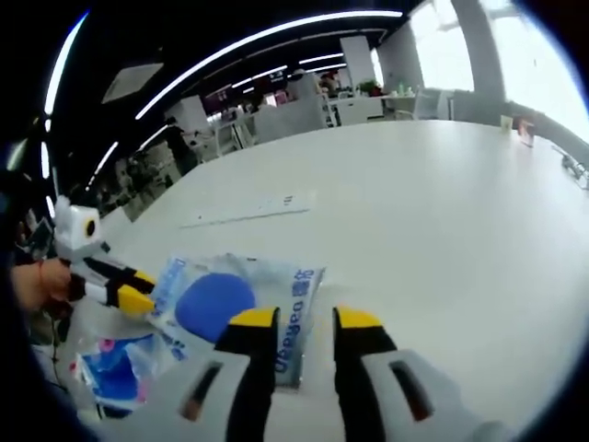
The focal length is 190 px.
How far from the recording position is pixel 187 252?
0.904 feet

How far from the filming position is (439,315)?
11.3cm

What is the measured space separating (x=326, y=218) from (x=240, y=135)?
3139 mm

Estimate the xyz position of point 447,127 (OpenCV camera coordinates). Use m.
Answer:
(0.541, -0.361, 0.502)

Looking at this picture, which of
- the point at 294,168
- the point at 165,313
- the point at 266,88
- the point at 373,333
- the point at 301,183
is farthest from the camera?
the point at 266,88

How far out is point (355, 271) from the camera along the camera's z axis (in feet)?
0.575

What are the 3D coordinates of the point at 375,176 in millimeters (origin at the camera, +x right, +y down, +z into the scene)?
(126, -83, 311)

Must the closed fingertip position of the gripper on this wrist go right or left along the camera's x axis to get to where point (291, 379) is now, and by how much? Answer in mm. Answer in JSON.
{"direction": "left", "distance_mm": 18}

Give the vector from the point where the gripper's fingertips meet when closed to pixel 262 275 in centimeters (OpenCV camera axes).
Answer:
(-4.9, -0.7, 4.8)

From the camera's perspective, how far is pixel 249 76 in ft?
13.061

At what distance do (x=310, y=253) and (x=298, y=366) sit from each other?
0.127 m

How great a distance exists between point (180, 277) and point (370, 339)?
0.233 m

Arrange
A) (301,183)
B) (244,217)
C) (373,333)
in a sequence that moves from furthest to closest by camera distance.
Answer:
(301,183) > (244,217) > (373,333)

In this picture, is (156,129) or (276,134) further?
(156,129)

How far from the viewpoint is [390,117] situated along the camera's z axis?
3984 millimetres

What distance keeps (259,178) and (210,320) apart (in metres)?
0.356

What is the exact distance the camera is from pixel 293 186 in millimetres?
357

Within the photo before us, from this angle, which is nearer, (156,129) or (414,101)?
(414,101)

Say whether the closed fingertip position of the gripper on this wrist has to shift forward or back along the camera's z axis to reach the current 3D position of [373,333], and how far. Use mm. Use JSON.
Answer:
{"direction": "back", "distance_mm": 52}

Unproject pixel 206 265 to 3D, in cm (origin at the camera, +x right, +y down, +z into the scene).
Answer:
(-11.9, 5.1, 21.4)

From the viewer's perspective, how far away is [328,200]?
0.288 m

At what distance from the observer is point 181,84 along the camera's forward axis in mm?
3347

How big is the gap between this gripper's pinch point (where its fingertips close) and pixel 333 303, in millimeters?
34

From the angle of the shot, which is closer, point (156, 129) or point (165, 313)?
point (165, 313)

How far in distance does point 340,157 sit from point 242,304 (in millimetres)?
380

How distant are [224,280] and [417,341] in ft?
0.614

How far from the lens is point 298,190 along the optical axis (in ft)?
1.109
